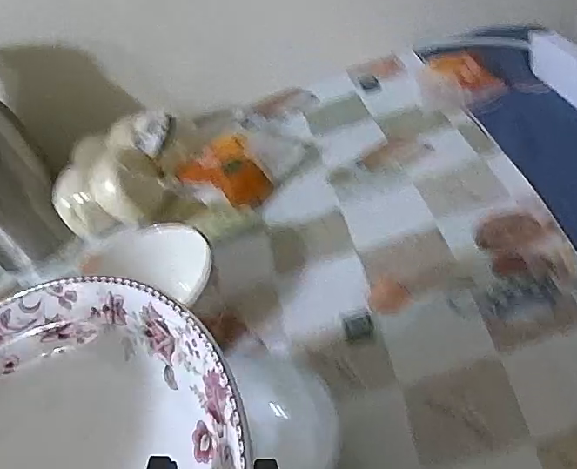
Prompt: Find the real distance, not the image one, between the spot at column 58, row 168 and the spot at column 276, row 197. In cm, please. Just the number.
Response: 33.7

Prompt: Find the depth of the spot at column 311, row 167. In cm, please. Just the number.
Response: 52.1

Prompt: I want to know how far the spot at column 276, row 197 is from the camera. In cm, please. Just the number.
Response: 50.3

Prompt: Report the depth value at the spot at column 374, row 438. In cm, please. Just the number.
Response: 29.7

